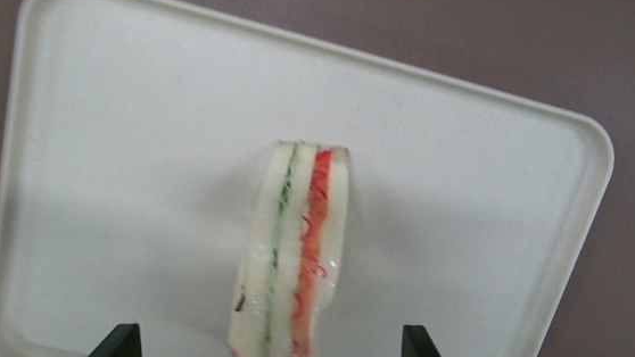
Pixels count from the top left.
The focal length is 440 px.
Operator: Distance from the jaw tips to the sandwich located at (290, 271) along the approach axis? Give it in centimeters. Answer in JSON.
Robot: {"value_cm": 7.8}
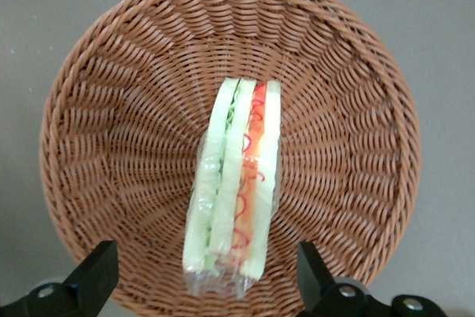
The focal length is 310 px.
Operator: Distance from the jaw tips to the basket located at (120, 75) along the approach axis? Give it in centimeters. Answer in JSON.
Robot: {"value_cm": 10.8}
